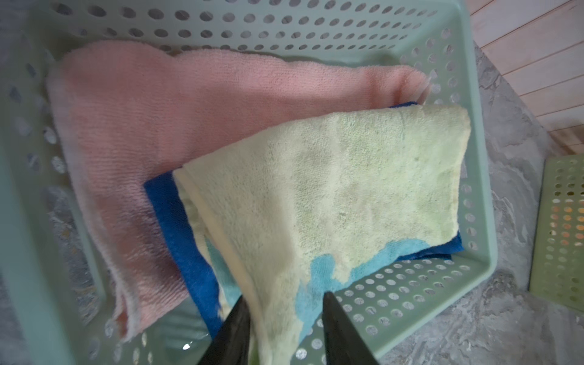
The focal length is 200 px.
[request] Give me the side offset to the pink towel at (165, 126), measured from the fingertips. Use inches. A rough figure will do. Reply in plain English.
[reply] In the left-right direction, the pink towel at (165, 126) is displaced from the claw by 3 in to the left.
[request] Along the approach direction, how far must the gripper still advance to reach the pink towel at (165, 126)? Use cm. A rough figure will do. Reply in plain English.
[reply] Along the tool axis, the pink towel at (165, 126) sits beyond the tool tip by 9 cm.
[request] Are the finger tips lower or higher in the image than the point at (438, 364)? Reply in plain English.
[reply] The finger tips are higher in the image.
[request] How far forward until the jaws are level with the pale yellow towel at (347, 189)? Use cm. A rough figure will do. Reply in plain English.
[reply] Only counting the approach direction, the pale yellow towel at (347, 189) is forward of the fingertip plane by 9 cm.
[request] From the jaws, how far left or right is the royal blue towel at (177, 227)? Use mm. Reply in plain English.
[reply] Lining my fingers up with the royal blue towel at (177, 227) takes a sideways move of 70 mm to the left.
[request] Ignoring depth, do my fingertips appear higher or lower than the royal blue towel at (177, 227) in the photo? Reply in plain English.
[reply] The fingertips are lower in the photo.
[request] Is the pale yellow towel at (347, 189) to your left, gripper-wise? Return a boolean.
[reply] False
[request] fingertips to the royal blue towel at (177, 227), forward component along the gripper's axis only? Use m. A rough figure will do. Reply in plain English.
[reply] Projected onto the approach axis, the distance from the fingertips to the royal blue towel at (177, 227) comes to 0.05 m.
